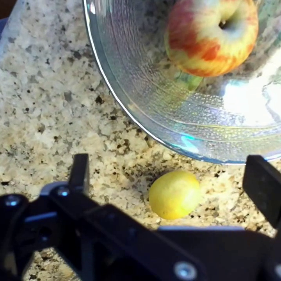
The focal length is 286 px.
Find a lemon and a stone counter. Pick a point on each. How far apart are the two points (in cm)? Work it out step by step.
Lemon: pixel (174, 194), depth ≈ 34.9 cm
Stone counter: pixel (30, 117), depth ≈ 34.4 cm
Offset across the image ≈ 19.7 cm
Depth offset = 34.9 − 34.4 = 0.5 cm
Straight-line distance = √(offset across the image² + depth offset²) = √(19.7² + 0.5²) = 19.7 cm
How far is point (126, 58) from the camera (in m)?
0.291
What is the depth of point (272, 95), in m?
0.340
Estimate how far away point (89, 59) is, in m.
0.321
